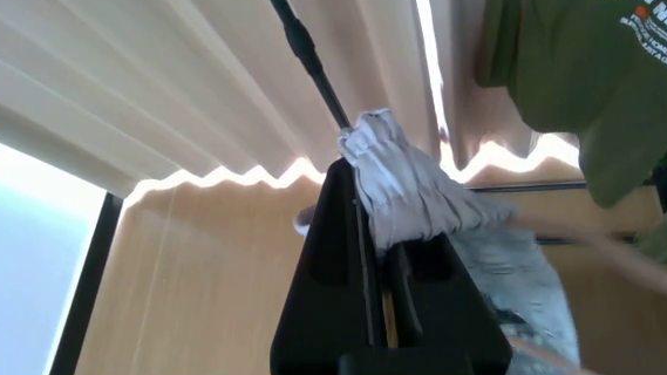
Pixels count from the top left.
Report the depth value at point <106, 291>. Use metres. Point <106, 291> lies at roughly 1.591 m from the camera.
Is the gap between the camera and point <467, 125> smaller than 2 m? Yes.
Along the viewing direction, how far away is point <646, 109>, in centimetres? Looking through the camera, point <646, 109> is about 49.4 cm away.
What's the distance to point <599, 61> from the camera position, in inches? Point <599, 61> lies at roughly 20.7 in from the camera.
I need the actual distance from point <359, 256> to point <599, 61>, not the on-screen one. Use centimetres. Point <359, 256> and point <599, 61> are 60.9 cm apart.
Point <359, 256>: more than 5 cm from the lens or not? Yes.
